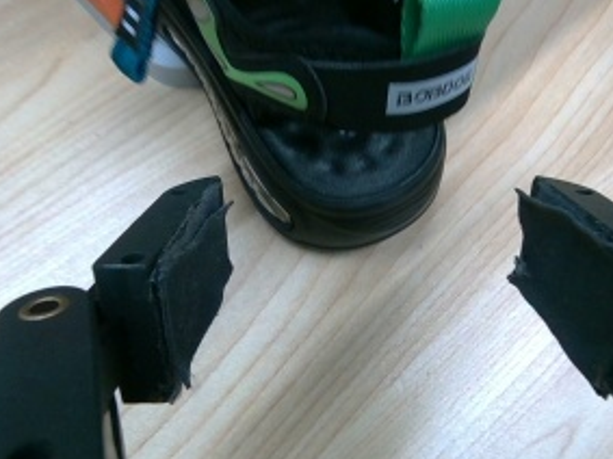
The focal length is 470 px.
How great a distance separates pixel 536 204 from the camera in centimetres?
9.6

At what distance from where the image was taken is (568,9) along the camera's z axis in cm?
21.0

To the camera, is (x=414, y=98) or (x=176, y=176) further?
(x=176, y=176)

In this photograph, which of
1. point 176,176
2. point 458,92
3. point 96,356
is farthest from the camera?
point 176,176

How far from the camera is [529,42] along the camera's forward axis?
0.665ft

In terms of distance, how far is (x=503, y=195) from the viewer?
0.176 meters

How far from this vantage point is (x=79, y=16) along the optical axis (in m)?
0.208

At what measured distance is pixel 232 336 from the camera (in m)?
0.158

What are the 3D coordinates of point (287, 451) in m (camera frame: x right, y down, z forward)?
(-0.006, 0.068, 0.146)

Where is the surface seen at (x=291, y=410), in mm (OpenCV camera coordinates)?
(-4, 57, 150)

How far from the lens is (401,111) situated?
112mm

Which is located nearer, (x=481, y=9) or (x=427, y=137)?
(x=481, y=9)

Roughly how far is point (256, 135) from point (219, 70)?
22mm

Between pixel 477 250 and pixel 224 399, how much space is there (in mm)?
101

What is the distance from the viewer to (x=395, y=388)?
15.2cm

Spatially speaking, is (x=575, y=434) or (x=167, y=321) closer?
(x=167, y=321)

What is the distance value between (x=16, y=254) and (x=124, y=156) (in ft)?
0.162

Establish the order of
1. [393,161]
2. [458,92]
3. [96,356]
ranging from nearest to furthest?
[96,356], [458,92], [393,161]

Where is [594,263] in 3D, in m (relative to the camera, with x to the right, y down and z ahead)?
(0.051, 0.006, 0.078)

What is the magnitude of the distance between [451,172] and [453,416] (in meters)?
0.089

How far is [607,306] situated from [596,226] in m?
0.015

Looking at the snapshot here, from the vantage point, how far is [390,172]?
0.472ft

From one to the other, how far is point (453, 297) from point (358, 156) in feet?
0.201
